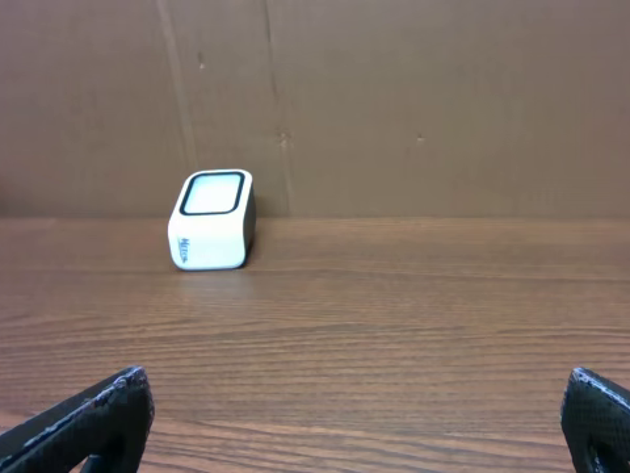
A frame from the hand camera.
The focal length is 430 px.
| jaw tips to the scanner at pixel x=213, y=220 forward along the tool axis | 0.385 m |
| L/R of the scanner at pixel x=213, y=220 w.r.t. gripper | Left |
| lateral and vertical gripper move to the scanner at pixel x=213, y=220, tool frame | Left by 0.167 m, then down by 0.119 m |
